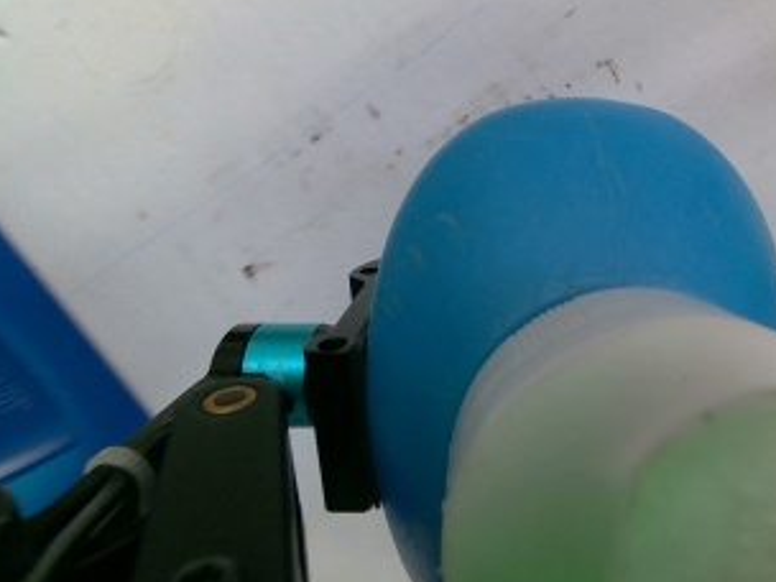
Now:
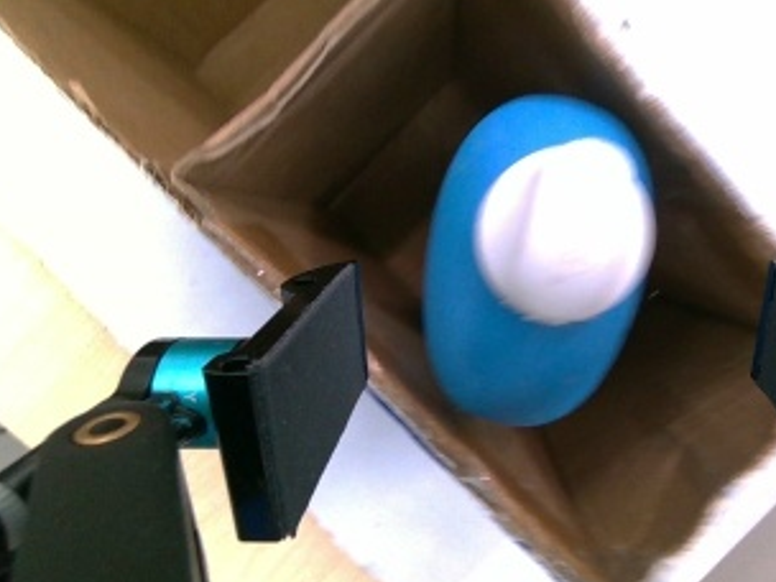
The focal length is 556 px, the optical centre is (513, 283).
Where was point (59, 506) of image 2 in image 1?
on the gripper
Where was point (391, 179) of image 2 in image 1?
out of view
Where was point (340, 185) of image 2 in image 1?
out of view
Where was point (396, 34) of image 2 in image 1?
out of view
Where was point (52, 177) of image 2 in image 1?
out of view
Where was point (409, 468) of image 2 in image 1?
out of view
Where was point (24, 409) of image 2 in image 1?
out of view
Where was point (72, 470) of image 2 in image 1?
on the gripper
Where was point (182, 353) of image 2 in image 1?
on the gripper
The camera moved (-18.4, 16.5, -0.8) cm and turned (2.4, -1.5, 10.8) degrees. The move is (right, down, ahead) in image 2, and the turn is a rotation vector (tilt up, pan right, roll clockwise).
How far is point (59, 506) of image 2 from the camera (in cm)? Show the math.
Same point in image 1: it moves with the camera, so can't triangulate
Depth ≈ 5.2 cm
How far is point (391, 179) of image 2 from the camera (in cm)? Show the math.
Same point in image 1: out of view, so can't triangulate
Depth ≈ 28.4 cm
